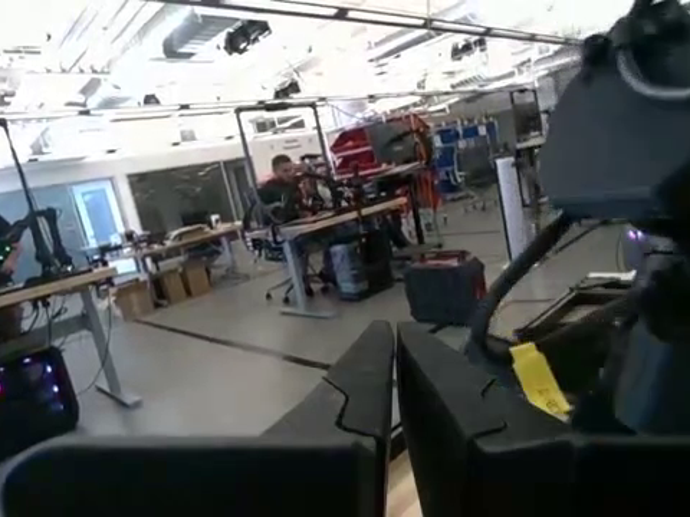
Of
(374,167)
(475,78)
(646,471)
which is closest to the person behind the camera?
(646,471)

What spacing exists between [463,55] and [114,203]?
3988mm

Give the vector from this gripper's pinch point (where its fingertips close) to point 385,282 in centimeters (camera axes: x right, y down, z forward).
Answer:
(31.5, 16.9, 359.3)

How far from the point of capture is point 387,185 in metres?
3.749

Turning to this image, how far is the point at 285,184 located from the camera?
3481 millimetres

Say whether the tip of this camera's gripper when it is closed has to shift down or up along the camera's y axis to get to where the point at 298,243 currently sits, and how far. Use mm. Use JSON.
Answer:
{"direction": "up", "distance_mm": 135}

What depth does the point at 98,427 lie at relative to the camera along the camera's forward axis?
258.4cm

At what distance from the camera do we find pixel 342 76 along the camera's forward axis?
5119 mm

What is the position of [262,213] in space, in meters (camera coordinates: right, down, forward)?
(-0.607, -0.333, 3.455)

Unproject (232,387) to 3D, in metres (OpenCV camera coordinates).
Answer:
(-0.642, 0.734, 2.661)

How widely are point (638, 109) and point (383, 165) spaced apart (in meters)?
3.707

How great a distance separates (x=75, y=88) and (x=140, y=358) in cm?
287.4

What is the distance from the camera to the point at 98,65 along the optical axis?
4.629 meters

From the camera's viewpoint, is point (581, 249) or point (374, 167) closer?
point (581, 249)

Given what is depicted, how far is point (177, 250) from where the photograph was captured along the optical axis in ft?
15.918

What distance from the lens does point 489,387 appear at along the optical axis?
71 mm

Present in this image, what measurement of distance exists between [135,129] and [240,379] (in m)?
3.343

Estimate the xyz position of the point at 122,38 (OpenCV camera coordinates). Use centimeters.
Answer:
(-201.7, -200.6, 425.4)

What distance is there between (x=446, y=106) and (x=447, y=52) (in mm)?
686

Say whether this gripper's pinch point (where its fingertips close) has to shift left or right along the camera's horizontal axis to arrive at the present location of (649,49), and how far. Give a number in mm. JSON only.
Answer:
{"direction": "right", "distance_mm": 89}

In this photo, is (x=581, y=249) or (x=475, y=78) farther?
(x=475, y=78)

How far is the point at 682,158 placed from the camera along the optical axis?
0.135 m

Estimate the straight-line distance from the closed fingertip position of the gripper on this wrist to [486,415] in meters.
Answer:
0.048

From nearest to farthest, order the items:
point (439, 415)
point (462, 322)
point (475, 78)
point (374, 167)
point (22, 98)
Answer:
point (439, 415)
point (462, 322)
point (374, 167)
point (22, 98)
point (475, 78)

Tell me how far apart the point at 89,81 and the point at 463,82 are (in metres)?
3.910

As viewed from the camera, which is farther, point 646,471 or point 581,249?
point 581,249

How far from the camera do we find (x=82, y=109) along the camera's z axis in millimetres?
4620
